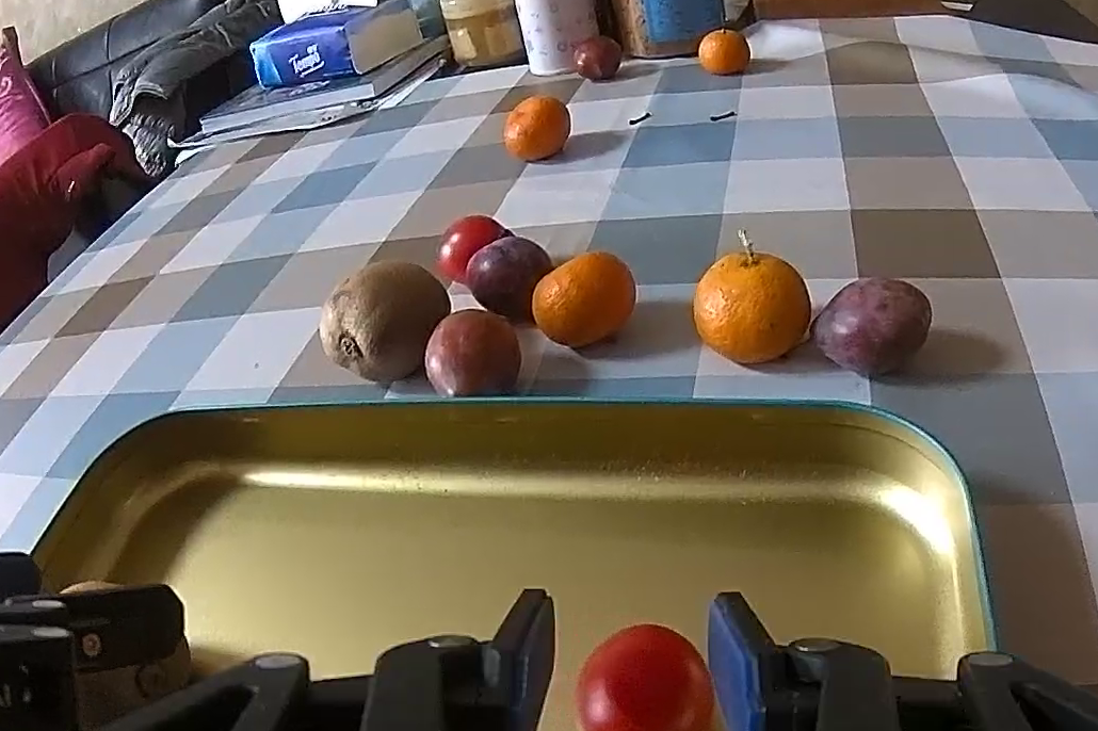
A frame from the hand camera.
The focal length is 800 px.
Query: First claim: the tomato at <644, 689> is closer to the camera than the orange at <585, 299>. Second claim: the orange at <585, 299> is closer to the camera than the tomato at <644, 689>. Which should be rejected, the second claim or the first claim?
Result: the second claim
Query: Would the tray at <336, 535> be cut away before the middle if you cropped the photo bit by bit from its right side?
Result: no
